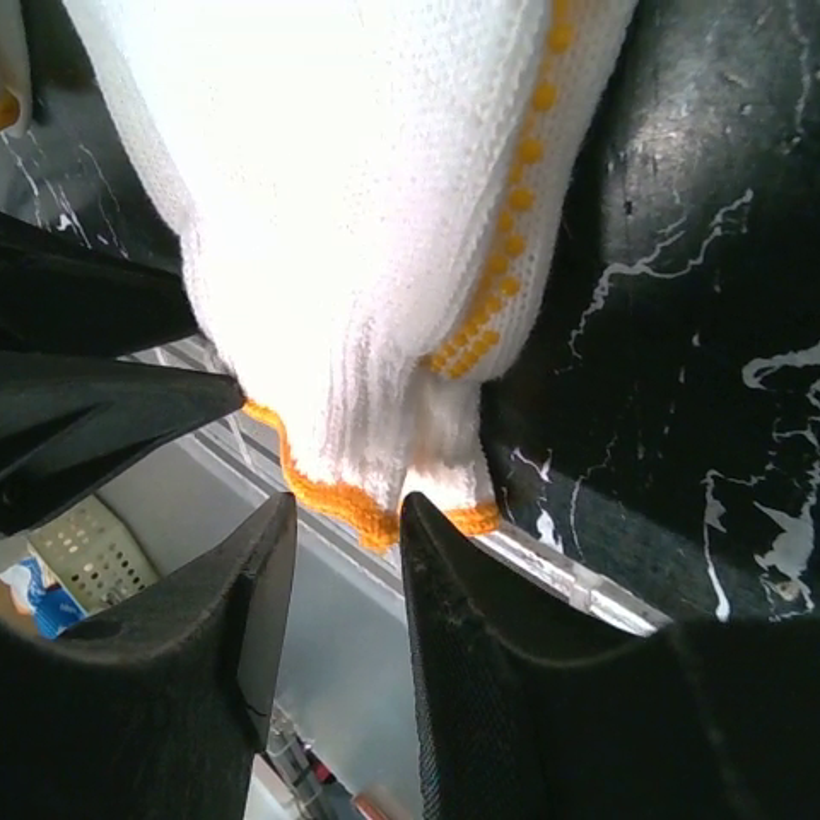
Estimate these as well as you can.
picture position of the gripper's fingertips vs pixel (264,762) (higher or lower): Higher.
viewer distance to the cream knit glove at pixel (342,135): 4.1 in.
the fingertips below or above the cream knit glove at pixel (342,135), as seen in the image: Below.
